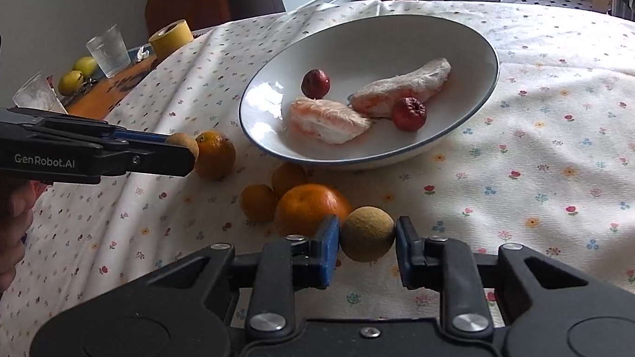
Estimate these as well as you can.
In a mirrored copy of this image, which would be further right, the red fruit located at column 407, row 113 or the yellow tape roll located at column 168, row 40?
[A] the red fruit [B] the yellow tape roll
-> [B] the yellow tape roll
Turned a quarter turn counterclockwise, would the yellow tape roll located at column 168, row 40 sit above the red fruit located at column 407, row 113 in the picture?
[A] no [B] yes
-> [A] no
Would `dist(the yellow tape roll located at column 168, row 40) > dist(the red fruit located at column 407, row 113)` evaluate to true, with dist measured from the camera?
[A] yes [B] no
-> [A] yes
